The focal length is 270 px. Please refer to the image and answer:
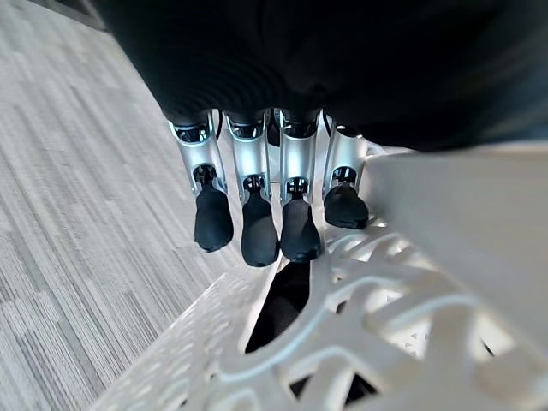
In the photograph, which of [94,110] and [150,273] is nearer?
[150,273]

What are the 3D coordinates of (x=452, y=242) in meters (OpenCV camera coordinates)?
(0.051, 0.006, 0.079)

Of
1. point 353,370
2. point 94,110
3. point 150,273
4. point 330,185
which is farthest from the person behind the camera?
point 94,110

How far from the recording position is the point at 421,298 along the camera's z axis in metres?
0.07

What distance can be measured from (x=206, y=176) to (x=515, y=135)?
106 millimetres

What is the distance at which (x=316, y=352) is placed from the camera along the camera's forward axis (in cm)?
6.8

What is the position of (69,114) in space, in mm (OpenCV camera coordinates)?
(-728, -371, 925)

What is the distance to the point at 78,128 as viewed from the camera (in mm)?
920

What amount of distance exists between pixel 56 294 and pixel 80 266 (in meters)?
0.09

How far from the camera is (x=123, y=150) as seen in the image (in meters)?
1.00

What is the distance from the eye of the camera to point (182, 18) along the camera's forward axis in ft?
0.16

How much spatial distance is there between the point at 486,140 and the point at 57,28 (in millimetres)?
1624

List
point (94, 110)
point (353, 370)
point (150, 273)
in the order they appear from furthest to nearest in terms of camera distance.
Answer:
1. point (94, 110)
2. point (150, 273)
3. point (353, 370)

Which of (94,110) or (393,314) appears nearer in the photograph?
(393,314)

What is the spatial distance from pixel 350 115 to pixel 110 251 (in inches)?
34.65

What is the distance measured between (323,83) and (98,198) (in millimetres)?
969

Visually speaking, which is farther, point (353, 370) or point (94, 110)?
point (94, 110)

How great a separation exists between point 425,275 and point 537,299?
2.4cm

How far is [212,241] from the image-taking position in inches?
4.22

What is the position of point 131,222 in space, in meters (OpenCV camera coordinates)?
(-0.484, 0.002, 0.873)

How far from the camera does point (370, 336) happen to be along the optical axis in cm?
6.6

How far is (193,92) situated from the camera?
69mm

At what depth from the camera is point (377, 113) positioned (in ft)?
0.21
